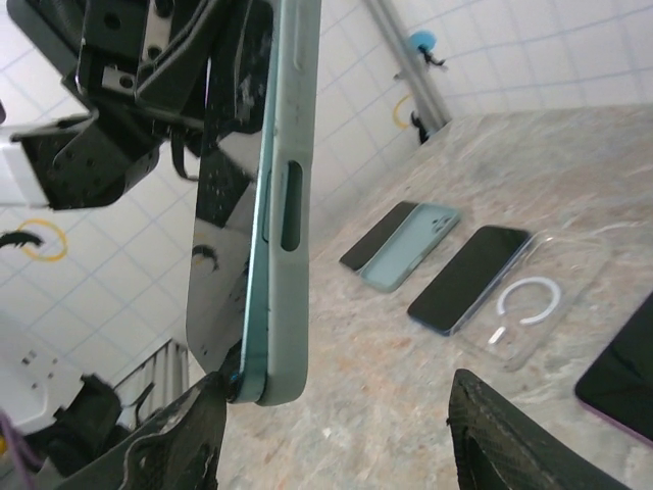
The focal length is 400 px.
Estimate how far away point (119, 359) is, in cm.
77.6
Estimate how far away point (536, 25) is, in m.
0.553
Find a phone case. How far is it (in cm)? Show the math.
Location: (427, 225)
Edge pixels: (370, 286), (444, 206)
Span in pixels = √((444 - 370)² + (286 - 206)²) = 109 px
Physical span ≈ 15.6 cm
Depth = focal length × physical span / span in pixels = 400 × 15.6 / 109 = 57.2 cm
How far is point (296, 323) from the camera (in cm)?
9.6
